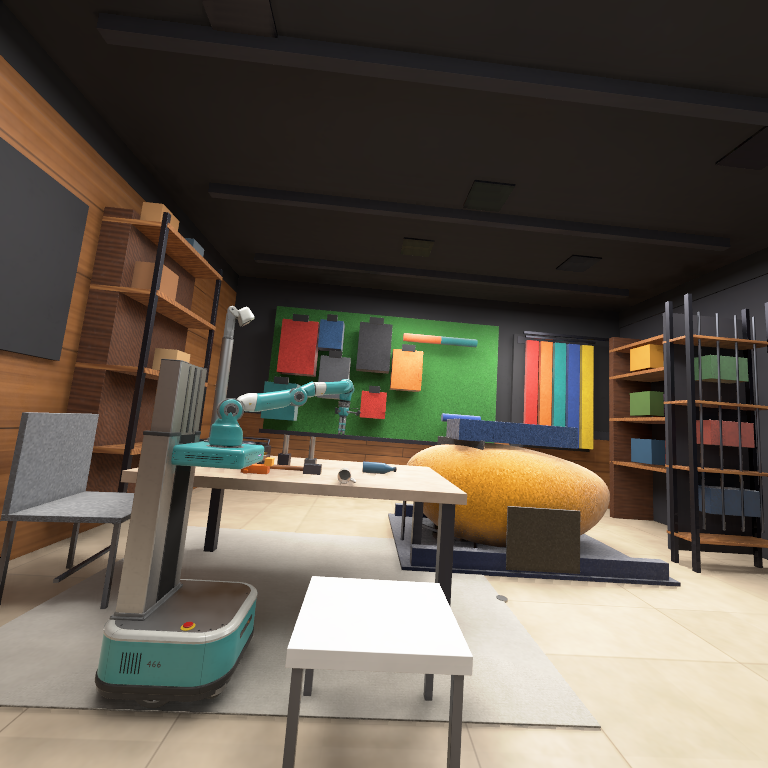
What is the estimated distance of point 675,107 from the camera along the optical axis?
2.05 metres

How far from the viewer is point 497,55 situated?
76.11 inches

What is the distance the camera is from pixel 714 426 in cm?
303.2

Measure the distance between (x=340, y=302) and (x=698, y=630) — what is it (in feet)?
16.58

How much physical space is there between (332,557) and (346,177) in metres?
3.18

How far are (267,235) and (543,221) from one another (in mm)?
3072

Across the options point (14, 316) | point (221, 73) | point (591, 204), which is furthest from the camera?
point (591, 204)

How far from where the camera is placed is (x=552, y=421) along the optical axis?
16.901ft

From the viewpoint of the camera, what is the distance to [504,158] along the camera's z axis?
2654 millimetres

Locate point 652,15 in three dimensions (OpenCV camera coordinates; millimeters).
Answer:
(1352, -1856, 1699)

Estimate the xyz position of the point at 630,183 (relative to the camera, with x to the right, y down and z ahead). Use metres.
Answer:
(2.054, -1.670, 2.811)

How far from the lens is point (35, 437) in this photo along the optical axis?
5.792 ft

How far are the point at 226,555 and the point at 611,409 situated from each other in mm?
5081

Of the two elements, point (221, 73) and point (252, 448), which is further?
point (221, 73)

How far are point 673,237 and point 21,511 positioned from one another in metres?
5.48

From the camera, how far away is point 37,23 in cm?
195.0

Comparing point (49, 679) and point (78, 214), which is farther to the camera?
point (78, 214)

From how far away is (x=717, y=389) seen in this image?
3.29m

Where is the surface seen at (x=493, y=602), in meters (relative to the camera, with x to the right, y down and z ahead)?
(0.670, 1.336, 2.063)

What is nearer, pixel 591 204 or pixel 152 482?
pixel 152 482

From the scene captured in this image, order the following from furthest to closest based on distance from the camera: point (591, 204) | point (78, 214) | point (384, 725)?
point (591, 204) > point (78, 214) > point (384, 725)

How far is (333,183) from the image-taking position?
3.08 meters

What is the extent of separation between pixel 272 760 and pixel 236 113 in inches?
137.10
